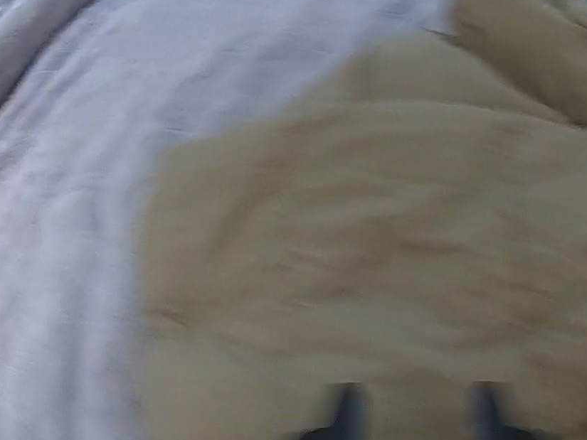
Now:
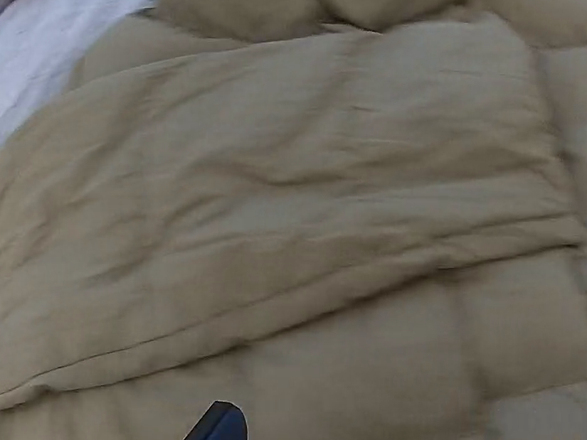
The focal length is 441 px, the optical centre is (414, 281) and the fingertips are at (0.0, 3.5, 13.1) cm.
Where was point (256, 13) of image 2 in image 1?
[577, 92]
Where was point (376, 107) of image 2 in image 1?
out of view
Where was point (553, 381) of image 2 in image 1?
out of view
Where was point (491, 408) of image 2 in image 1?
out of view
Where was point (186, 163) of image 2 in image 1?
[572, 245]
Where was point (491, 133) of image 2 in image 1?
out of view
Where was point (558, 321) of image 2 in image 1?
out of view
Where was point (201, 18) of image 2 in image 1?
[522, 74]
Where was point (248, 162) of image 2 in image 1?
out of view
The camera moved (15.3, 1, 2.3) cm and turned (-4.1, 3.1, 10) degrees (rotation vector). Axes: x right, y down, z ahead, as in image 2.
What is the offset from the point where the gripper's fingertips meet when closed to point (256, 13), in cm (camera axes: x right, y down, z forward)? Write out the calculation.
Same point in image 1: (577, 92)
Lens distortion: too large to triangulate
Depth by eye ≈ 20.8 cm
Right of the camera ≈ -9.1 cm
Down from the camera ≈ -15.5 cm
From the fingertips = (right, down, depth) - fingertips = (-9.1, -15.5, 20.8) - (0.0, 3.5, 13.1) = (-9.1, -19.0, 7.7) cm
Is that point where the fingertips would close? no
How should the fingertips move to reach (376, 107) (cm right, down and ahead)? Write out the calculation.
Same point in image 1: out of view, so can't triangulate
Depth by eye ≈ 18.5 cm
Right of the camera ≈ -1.7 cm
Down from the camera ≈ -7.7 cm
From the fingertips = (right, down, depth) - fingertips = (-1.7, -7.7, 18.5) - (0.0, 3.5, 13.1) = (-1.7, -11.2, 5.4) cm
Is that point where the fingertips would close? no
